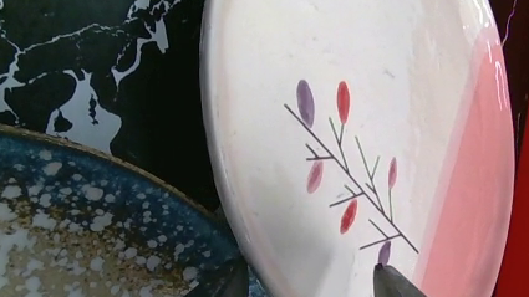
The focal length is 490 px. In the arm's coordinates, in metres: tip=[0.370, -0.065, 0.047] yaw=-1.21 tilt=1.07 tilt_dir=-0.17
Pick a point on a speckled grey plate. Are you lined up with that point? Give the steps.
Speckled grey plate: pixel (54, 245)
Where the gripper would land if lowered straight down: (298, 272)
Offset right in the image ≈ -0.067 m
Offset up in the image ≈ 0.010 m
Image right, in the arm's axes = (cos(yaw), sin(yaw)) = (cos(-1.21), sin(-1.21)) = (0.353, -0.936)
Image up, in the arm's axes = (-sin(yaw), cos(yaw)) = (0.936, 0.353)
Move = offset right × image right + offset up × image up = -0.067 × (0.353, -0.936) + 0.010 × (0.936, 0.353) = (-0.014, 0.066) m
Target = tip + move = (0.370, -0.065) + (-0.014, 0.066) = (0.356, 0.001) m
Length of the move = √((-0.014)² + 0.066²) = 0.067 m
Lined up (within 0.02 m)? 0.067 ≥ 0.02, so no
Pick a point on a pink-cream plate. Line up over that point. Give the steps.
Pink-cream plate: pixel (356, 101)
Where the gripper would land if lowered straight down: (298, 272)
Offset right in the image ≈ 0.031 m
Offset up in the image ≈ 0.061 m
Image right, in the arm's axes = (cos(yaw), sin(yaw)) = (cos(-1.21), sin(-1.21)) = (0.353, -0.936)
Image up, in the arm's axes = (-sin(yaw), cos(yaw)) = (0.936, 0.353)
Move = offset right × image right + offset up × image up = 0.031 × (0.353, -0.936) + 0.061 × (0.936, 0.353) = (0.068, -0.007) m
Target = tip + move = (0.370, -0.065) + (0.068, -0.007) = (0.438, -0.072) m
Length of the move = √(0.068² + (-0.007)²) = 0.068 m
Lined up to begin with (within 0.02 m)? 0.068 ≥ 0.02, so no
